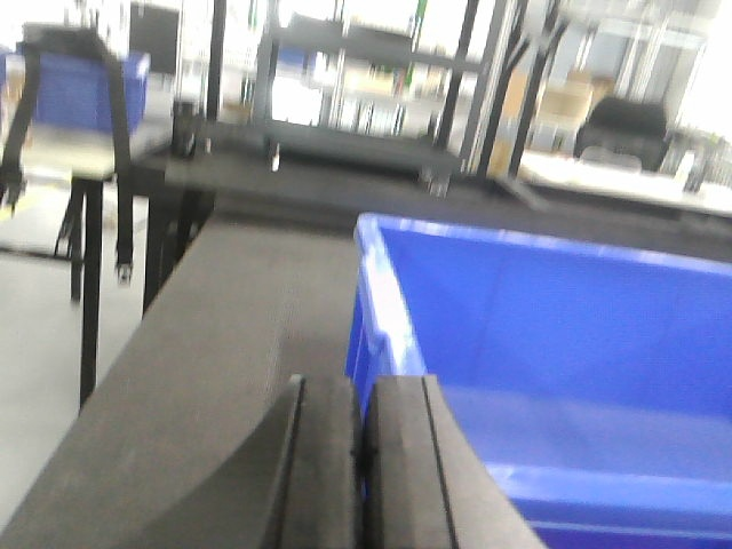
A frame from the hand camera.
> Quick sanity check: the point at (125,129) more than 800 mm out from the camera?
Yes
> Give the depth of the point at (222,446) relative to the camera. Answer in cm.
47.6 cm
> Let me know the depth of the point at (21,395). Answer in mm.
1830 mm
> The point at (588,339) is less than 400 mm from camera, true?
No
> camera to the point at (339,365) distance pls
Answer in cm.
62.4 cm
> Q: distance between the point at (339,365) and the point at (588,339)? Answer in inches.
10.2 in
